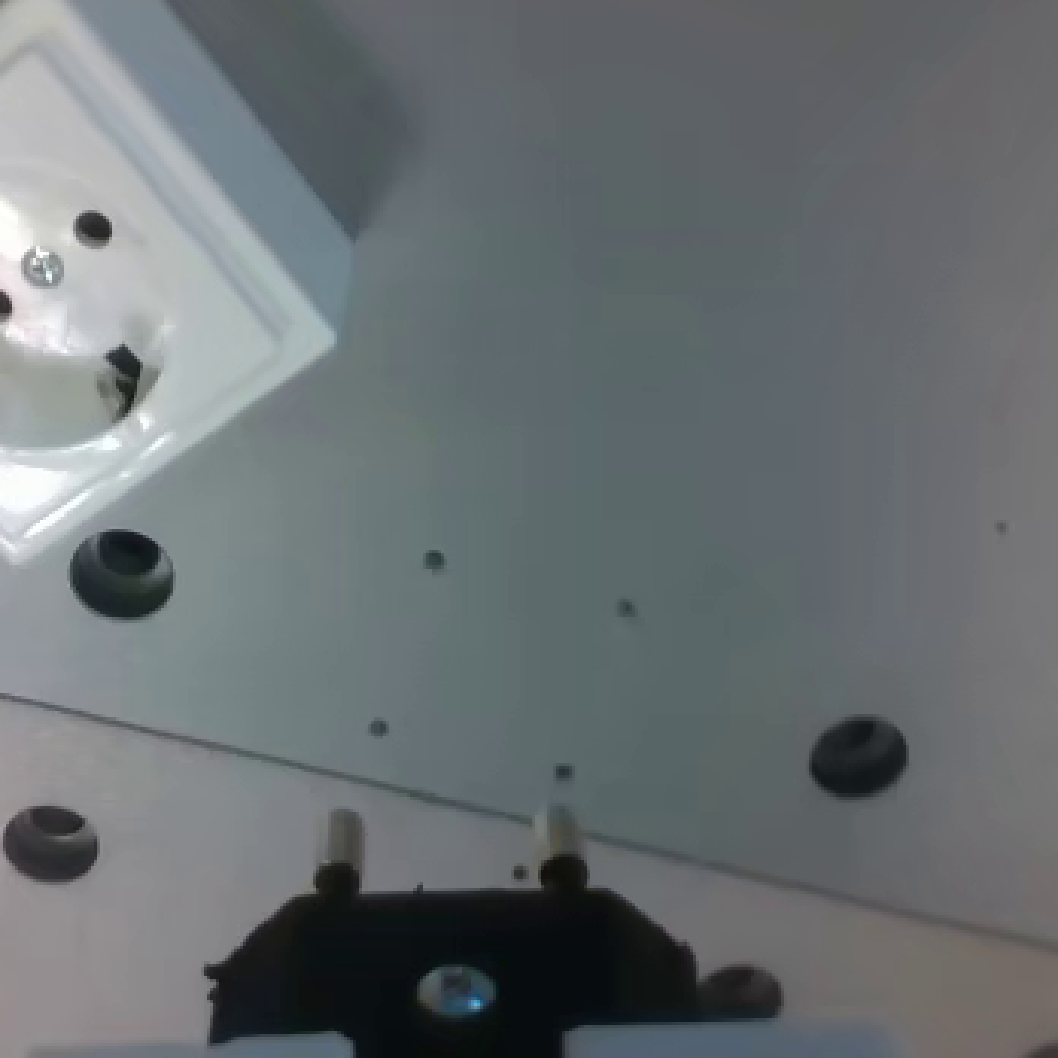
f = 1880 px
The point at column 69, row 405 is 1.7 inches above the table.
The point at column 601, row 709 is 0.0 inches above the table.
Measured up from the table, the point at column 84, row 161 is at 1.9 inches.
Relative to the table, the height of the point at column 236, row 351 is 2.0 inches.
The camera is 11.4 inches above the table.
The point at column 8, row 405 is 1.7 inches above the table.
